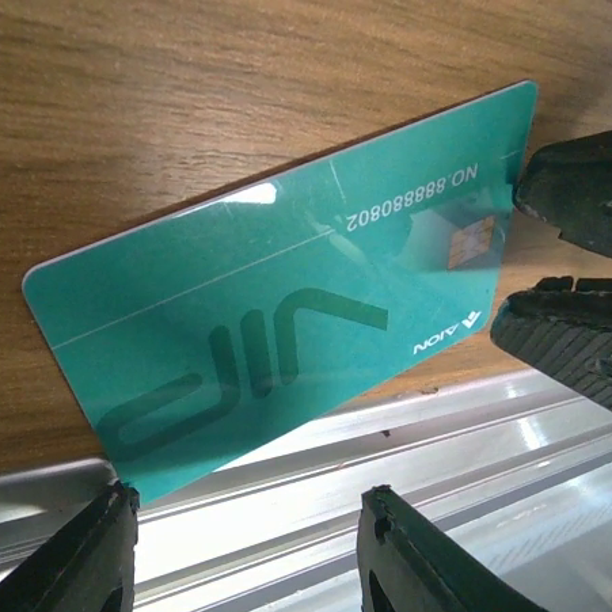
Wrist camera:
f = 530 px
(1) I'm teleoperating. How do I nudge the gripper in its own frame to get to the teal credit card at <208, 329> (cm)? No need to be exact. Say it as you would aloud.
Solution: Left one centimetre, up four centimetres and forward zero centimetres.
